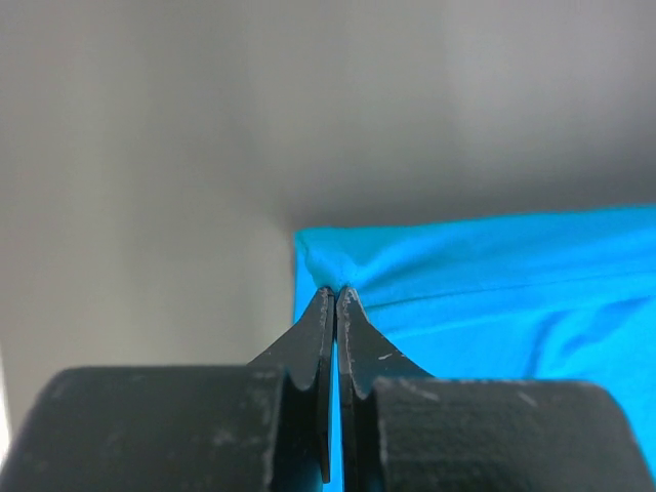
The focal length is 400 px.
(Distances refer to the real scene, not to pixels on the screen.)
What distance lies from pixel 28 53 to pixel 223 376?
0.363 metres

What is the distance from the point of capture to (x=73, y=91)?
0.293m

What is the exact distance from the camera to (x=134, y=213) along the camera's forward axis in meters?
0.302

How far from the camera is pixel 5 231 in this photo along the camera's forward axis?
28.6cm

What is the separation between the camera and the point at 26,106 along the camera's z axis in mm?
287

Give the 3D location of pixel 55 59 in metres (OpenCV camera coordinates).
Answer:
(-0.204, -0.137, 0.290)

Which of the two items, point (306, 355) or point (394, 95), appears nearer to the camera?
point (306, 355)

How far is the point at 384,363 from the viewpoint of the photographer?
0.265ft

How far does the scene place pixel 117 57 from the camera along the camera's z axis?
0.978 feet

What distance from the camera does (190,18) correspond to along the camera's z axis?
12.10 inches

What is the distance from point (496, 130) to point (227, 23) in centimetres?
24.5

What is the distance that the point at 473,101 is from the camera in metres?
0.352

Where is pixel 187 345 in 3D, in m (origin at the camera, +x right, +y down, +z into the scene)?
(-0.114, 0.077, 0.311)

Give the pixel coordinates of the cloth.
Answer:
(335,285)

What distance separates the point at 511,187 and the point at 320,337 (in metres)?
0.320

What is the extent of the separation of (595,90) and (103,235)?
1.474ft

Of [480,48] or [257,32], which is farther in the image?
[480,48]

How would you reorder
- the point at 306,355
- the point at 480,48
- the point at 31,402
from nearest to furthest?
the point at 306,355
the point at 31,402
the point at 480,48
